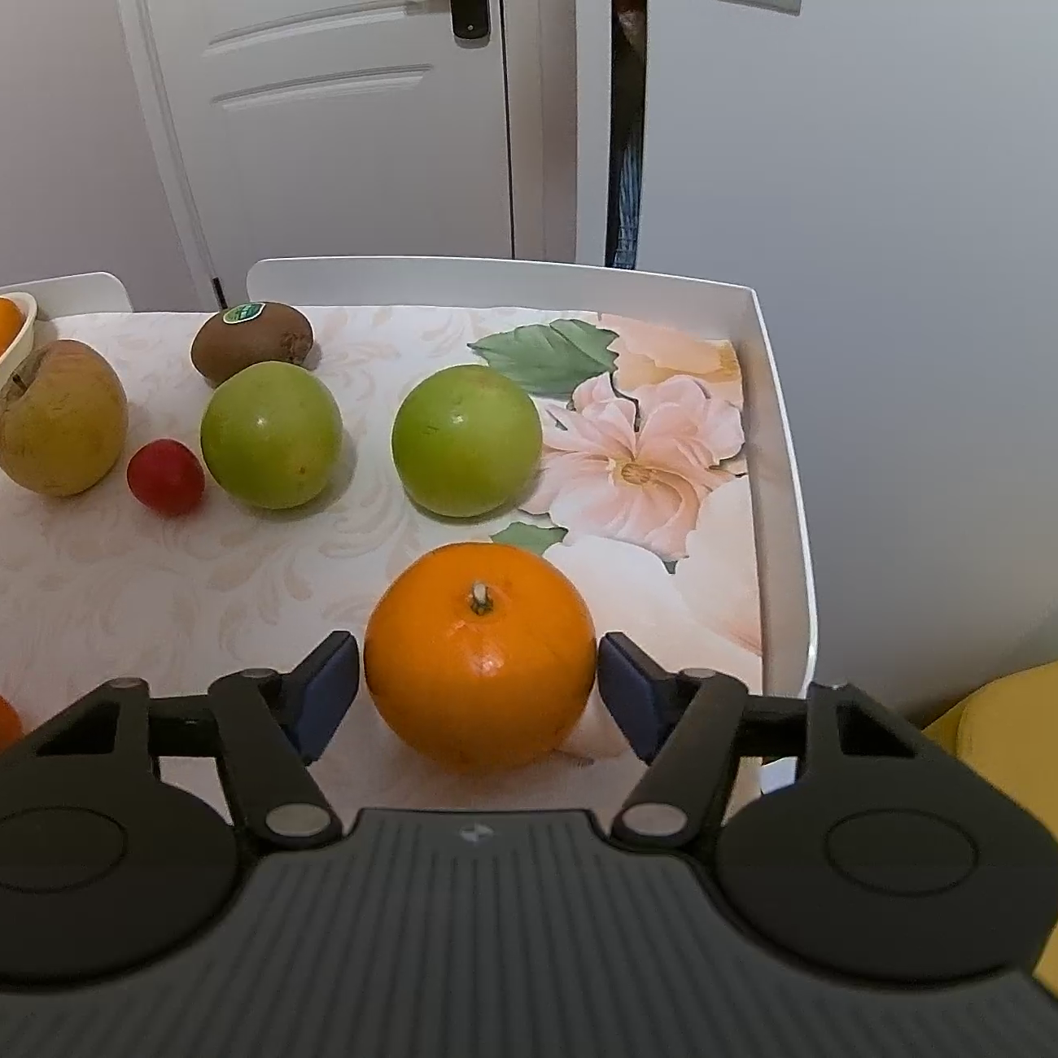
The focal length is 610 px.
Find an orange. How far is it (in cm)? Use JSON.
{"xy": [481, 644], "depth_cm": 11.8}
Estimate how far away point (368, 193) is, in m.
1.125
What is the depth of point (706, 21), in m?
0.215
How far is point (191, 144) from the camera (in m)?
1.081
